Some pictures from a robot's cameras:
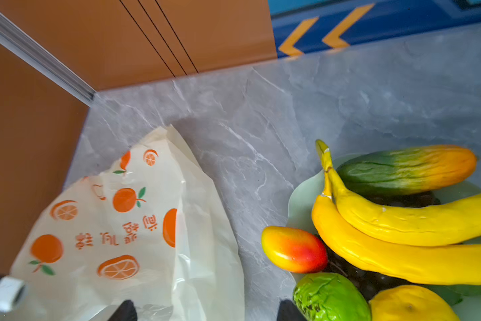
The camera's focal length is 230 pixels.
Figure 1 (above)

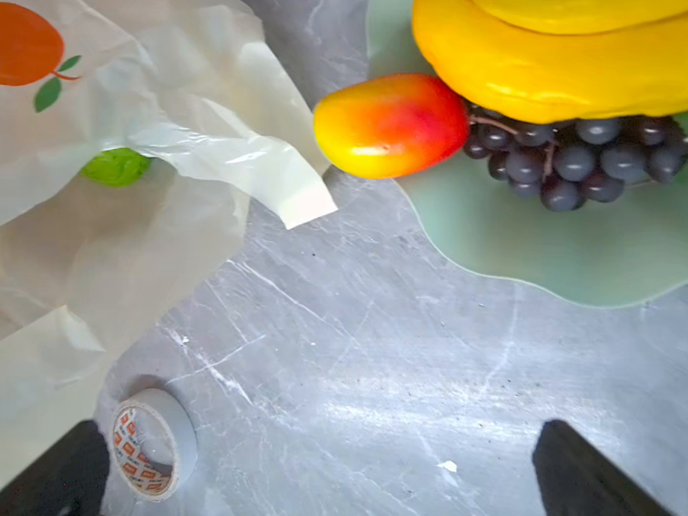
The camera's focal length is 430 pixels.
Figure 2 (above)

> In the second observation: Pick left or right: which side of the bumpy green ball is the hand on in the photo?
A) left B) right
B
